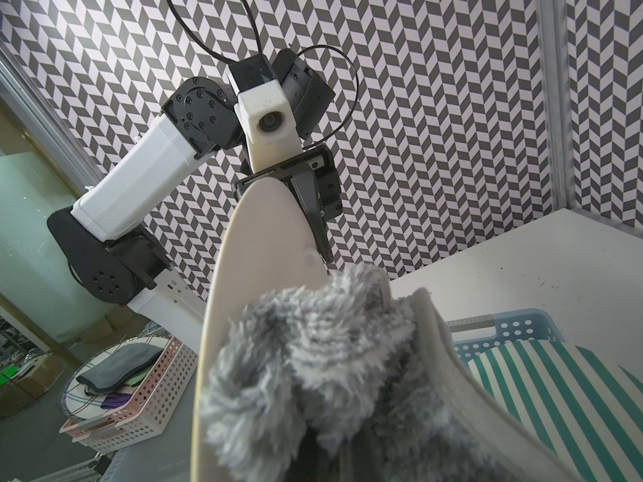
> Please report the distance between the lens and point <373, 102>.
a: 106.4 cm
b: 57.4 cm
b: 57.4 cm
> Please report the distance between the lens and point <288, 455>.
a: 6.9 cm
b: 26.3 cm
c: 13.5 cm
a: 6.9 cm
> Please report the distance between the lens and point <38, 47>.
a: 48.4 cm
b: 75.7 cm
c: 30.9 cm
a: 48.4 cm
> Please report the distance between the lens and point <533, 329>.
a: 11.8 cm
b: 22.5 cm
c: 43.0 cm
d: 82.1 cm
c: 43.0 cm
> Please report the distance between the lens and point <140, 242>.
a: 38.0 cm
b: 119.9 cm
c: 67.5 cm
a: 38.0 cm
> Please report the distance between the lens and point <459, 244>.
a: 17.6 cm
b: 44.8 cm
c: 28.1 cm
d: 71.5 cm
d: 71.5 cm
